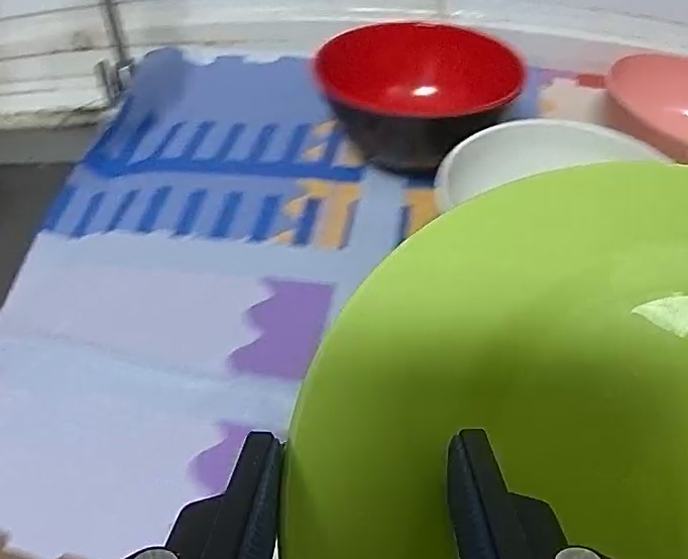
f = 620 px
Operator: How far is the surface at (225, 3) from the surface at (39, 242)?
Robot: 23.3 centimetres
Operator: What's the distance to the surface at (569, 189) from the camera position?
Robot: 17.1 centimetres
Operator: Identify whichever of the surface at (181, 433) and the surface at (592, 449) lies farther from the camera.
Robot: The surface at (181, 433)
